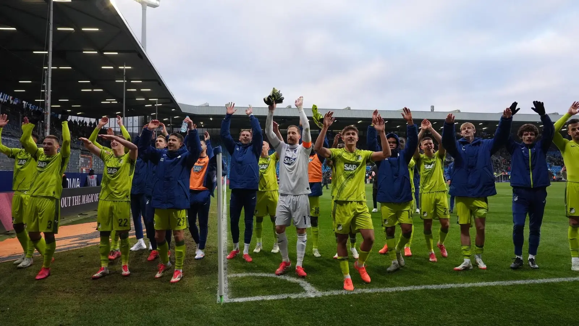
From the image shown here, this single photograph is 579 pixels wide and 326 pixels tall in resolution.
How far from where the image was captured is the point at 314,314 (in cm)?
354

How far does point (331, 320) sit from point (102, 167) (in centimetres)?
2461

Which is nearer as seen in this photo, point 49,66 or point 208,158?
point 208,158

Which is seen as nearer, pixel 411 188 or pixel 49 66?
pixel 411 188

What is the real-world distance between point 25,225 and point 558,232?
36.8 ft

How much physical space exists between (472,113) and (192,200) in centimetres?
4022

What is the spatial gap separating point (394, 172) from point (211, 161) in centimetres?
316

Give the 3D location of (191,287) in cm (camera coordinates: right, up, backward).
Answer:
(-128, -163, -454)

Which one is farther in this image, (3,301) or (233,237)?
(233,237)

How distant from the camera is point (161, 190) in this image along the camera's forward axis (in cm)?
484

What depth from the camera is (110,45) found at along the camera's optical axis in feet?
49.1

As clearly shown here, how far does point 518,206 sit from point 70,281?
6.66 metres

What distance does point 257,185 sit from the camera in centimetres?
606

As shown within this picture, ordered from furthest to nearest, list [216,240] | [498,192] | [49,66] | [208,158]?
[498,192] > [49,66] > [216,240] > [208,158]

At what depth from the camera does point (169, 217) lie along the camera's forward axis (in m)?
4.91

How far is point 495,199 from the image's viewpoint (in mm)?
19141

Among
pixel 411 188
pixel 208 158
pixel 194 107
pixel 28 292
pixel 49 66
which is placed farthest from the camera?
pixel 194 107

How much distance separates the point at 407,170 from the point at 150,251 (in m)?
5.06

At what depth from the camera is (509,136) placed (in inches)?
206

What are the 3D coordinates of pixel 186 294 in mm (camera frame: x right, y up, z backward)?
(-1272, -1615, -4273)

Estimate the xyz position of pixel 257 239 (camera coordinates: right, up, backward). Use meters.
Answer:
(-0.65, -1.53, -6.96)

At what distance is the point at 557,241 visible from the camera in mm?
7371

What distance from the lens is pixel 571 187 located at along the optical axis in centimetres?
527
